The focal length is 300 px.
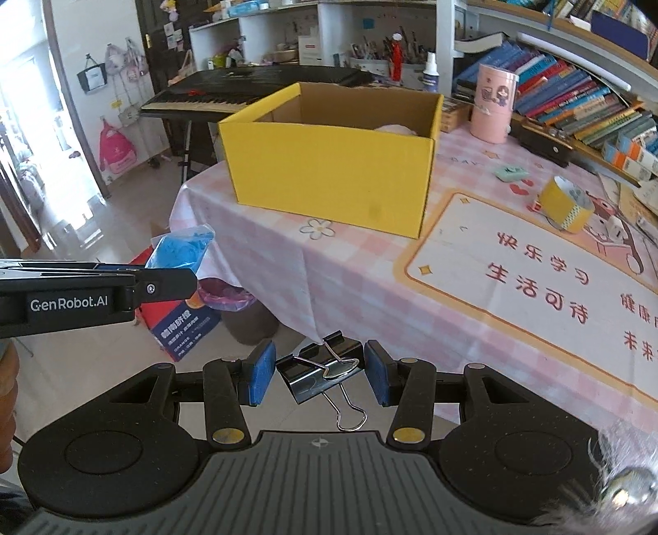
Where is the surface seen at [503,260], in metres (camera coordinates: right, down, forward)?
(0.205, -0.014, 0.293)

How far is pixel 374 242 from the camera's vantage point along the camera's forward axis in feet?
1.06

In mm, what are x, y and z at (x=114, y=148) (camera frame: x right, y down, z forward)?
(-1567, -965, 1861)

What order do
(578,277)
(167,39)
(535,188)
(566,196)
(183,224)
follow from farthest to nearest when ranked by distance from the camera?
(167,39) → (183,224) → (535,188) → (566,196) → (578,277)

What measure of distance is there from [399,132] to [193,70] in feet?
5.82

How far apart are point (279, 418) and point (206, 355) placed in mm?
371

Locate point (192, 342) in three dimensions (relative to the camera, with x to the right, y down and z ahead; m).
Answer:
(-0.471, 0.262, 1.078)

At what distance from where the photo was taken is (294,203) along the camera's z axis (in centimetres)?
35.2

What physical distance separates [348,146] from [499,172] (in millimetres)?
300

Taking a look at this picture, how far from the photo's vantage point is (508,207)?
35.9cm

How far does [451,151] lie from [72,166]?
9.099 ft

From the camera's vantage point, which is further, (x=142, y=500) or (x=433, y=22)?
(x=433, y=22)

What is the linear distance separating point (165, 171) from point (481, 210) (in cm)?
244.4

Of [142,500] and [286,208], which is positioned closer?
[142,500]

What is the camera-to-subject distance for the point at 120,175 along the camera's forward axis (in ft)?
6.67

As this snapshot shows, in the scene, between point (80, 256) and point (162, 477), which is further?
point (80, 256)

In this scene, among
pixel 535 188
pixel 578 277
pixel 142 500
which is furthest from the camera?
pixel 535 188

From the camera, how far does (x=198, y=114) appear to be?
78.2 centimetres

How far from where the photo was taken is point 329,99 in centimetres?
43.6

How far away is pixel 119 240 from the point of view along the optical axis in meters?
1.63

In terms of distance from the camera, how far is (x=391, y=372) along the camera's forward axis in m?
0.10

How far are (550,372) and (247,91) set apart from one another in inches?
37.22

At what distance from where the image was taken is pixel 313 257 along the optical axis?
12.87 inches
